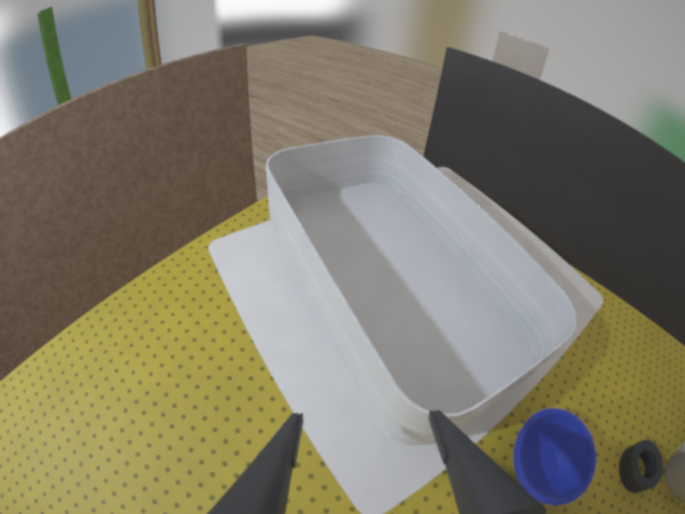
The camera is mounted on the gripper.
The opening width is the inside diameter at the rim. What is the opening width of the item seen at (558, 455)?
roughly 7.6 cm
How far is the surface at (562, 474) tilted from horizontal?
roughly 42 deg
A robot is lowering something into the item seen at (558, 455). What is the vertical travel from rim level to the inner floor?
roughly 2.6 cm
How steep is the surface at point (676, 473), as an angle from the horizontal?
roughly 90 deg
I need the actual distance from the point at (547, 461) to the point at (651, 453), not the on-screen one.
roughly 13.1 cm
